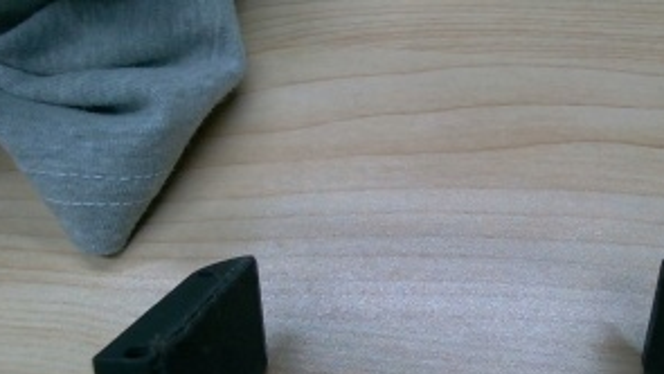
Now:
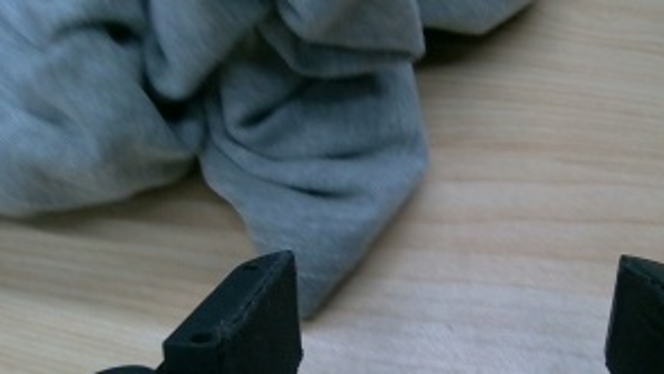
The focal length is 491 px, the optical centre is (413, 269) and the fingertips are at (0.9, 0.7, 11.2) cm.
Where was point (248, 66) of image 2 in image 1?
out of view
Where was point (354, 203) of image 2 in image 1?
[141, 115]
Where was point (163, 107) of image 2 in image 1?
out of view
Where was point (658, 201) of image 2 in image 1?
[517, 80]
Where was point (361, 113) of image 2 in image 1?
[150, 10]
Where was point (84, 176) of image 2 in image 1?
out of view
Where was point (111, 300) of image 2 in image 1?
out of view
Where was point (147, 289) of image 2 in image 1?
out of view
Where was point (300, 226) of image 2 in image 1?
[70, 146]
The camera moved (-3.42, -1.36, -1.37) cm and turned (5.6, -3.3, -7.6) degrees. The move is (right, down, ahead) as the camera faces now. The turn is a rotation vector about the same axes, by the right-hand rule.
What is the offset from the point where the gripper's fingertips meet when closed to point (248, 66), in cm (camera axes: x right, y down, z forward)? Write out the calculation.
Same point in image 1: out of view, so can't triangulate
Depth ~ 13.6 cm
Right of the camera = (x - centre x) * depth / focal length = (248 - 413) * 13.6 / 491 = -4.6 cm
Down from the camera = (y - centre y) * depth / focal length = (66 - 269) * 13.6 / 491 = -5.6 cm
Offset = (right, down, depth) - fingertips = (-4.6, -5.6, 13.6) - (0.9, 0.7, 11.2) = (-5.5, -6.3, 2.4) cm
Between the fingers? no
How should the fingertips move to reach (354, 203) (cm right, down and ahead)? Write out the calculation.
Same point in image 1: (141, 115)
Lens distortion: small
Corrected for the turn = (141, 115) rotated by (-5.6, 3.3, 7.6) degrees = (202, 139)
Disparity in x = 202 - 354 = -152 px
Pixels from centre = 202 - 413 = -211 px
Depth = (focal length * move right - pixels from centre * move ahead) / disparity = (491 * (-3.42) - (-211) * (-1.37)) / (-152) = (-1679.22 - 289.07) / (-152) = -1968.29 / (-152) = 12.9 cm
Right of the camera = (x - centre x) * depth / focal length = (354 - 413) * 12.9 / 491 = -1.6 cm
Down from the camera = (y - centre y) * depth / focal length = (203 - 269) * 12.9 / 491 = -1.7 cm
Offset = (right, down, depth) - fingertips = (-1.6, -1.7, 12.9) - (0.9, 0.7, 11.2) = (-2.5, -2.4, 1.7) cm
Between the fingers? no
